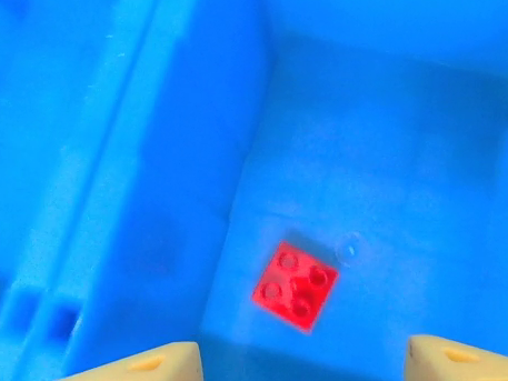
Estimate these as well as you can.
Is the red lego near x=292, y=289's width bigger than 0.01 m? Yes.
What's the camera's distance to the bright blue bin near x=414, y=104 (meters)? 0.229
